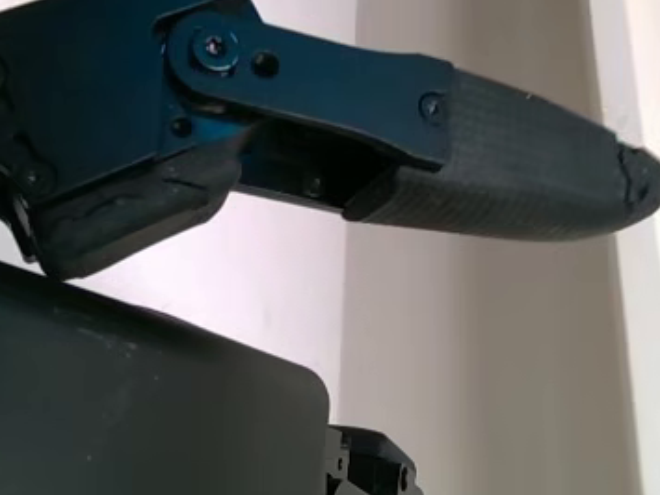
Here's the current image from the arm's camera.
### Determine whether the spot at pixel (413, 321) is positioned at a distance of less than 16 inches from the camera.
No

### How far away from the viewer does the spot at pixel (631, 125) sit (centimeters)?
I'd estimate 79 centimeters.

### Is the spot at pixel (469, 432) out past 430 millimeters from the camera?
Yes

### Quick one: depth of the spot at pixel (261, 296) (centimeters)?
51 centimeters, roughly.

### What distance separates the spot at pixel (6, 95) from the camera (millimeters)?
About 77 millimeters from the camera.

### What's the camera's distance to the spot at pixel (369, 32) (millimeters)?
Depth: 1011 millimeters.

